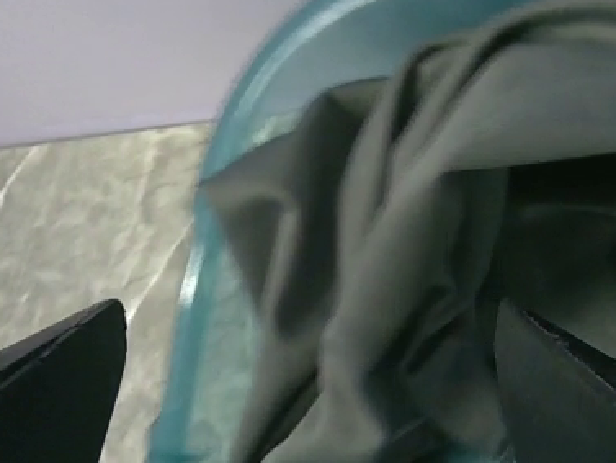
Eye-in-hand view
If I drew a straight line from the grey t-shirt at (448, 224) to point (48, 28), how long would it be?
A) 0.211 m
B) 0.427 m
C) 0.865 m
A) 0.211 m
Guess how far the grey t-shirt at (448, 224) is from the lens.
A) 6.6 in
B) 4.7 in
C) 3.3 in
A) 6.6 in
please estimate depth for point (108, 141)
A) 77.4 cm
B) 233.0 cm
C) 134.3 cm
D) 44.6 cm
D) 44.6 cm
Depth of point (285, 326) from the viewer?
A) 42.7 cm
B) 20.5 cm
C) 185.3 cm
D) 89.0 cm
B) 20.5 cm
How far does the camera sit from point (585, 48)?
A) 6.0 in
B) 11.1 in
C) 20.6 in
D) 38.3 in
A) 6.0 in
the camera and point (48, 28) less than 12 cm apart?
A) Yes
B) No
B) No
